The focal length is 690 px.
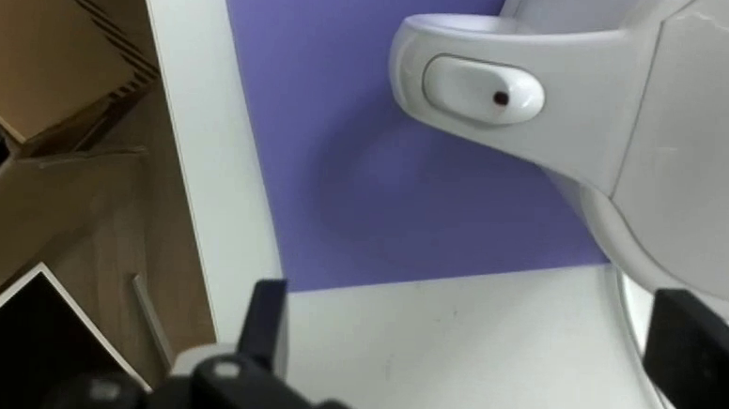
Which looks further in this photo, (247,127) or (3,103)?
(3,103)

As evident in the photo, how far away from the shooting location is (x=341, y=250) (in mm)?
414

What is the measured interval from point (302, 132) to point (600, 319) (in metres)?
0.212

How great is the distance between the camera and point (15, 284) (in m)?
1.049

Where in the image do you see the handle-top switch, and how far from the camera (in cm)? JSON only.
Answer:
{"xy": [475, 87], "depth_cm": 20.6}

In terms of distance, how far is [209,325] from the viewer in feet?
4.113

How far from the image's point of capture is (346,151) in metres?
0.392

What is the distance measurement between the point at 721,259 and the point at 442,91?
9.8 centimetres

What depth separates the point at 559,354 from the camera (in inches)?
16.95

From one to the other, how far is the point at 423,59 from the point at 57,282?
1.079 meters

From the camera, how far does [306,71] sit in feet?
1.245

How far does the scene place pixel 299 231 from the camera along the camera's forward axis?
411mm

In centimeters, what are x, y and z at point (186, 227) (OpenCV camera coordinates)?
(-31.1, 4.1, 119.1)

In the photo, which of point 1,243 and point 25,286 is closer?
point 1,243

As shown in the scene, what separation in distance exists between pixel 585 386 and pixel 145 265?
946 mm

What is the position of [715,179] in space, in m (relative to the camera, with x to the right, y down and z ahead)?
(0.100, -0.007, 0.201)

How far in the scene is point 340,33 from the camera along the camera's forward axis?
14.62 inches

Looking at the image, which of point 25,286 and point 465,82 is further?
point 25,286
